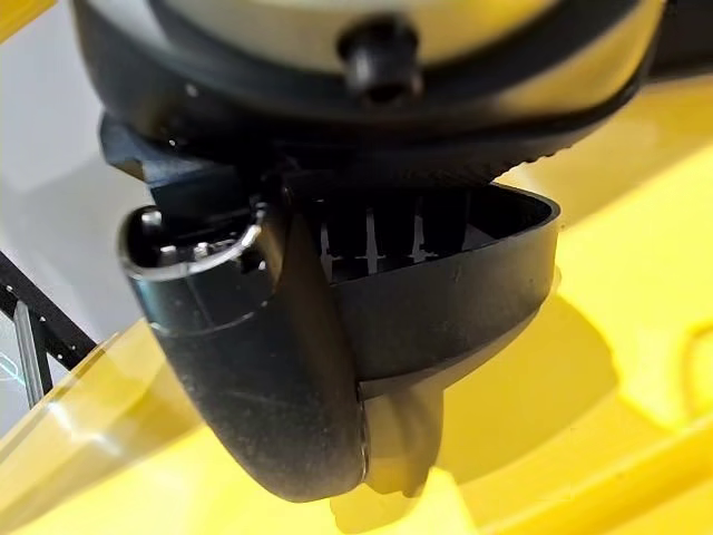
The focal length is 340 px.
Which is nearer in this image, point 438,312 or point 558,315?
point 438,312

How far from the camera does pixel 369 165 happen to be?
6.2 centimetres

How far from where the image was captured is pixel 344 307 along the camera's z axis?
0.212 ft

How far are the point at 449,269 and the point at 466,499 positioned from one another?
0.180 feet

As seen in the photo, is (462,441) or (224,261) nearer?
(224,261)

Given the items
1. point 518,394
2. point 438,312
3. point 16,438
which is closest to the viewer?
point 438,312

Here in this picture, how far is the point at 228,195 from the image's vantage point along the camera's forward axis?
0.053 meters

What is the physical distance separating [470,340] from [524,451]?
31mm

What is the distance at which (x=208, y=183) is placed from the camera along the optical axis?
0.052 m

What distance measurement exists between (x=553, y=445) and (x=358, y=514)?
5.3cm

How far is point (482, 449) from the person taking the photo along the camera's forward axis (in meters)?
0.086

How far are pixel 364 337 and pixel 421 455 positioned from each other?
0.048 m

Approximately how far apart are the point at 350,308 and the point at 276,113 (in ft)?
0.117

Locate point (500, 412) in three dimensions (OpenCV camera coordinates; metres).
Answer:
(0.039, 0.036, 0.091)

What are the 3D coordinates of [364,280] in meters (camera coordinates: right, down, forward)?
(0.002, 0.000, 0.065)

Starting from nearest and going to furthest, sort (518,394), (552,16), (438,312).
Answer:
(552,16), (438,312), (518,394)

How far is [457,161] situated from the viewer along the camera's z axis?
62mm

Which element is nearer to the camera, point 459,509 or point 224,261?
point 224,261

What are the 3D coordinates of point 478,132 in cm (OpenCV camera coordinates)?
(2.0, -2.5, 5.6)

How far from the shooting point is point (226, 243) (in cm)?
5.3

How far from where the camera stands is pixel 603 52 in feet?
0.152

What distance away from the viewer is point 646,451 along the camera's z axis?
6.9cm

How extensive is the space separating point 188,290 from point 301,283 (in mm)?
16
